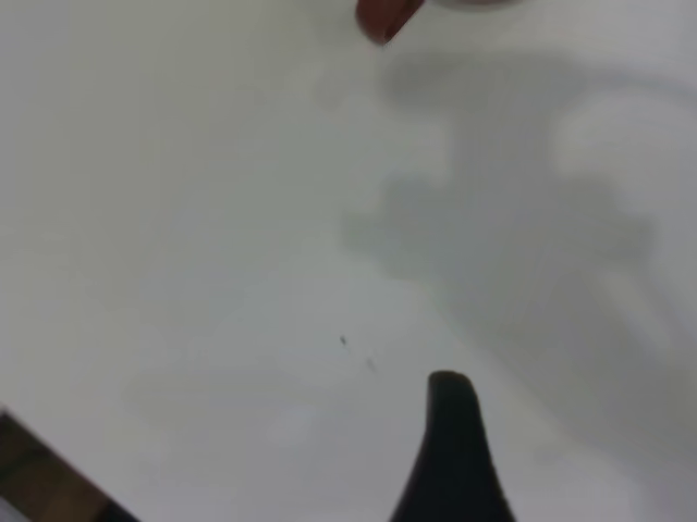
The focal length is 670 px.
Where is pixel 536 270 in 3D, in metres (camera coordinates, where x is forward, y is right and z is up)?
(0.377, 0.102, -0.001)

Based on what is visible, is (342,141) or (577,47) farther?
(342,141)

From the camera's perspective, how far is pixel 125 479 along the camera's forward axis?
1.602ft

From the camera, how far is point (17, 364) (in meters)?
0.480

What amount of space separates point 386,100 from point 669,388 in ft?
0.745

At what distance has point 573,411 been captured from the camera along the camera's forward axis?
15.59 inches

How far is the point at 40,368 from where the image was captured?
0.477 metres

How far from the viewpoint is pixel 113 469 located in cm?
48.8

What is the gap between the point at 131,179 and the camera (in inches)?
16.52

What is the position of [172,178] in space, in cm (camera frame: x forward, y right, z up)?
(41.3, -11.3, 5.6)

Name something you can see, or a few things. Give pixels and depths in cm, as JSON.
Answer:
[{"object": "cup", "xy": [382, 16], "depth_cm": 33.9}]

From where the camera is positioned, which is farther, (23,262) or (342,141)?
(23,262)

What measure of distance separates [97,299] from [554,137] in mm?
308

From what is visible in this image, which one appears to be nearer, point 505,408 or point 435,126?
point 435,126

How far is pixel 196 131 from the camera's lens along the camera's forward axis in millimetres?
401

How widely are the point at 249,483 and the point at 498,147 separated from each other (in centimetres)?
28.2

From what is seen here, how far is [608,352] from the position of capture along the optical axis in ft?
1.250

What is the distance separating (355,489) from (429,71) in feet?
0.891
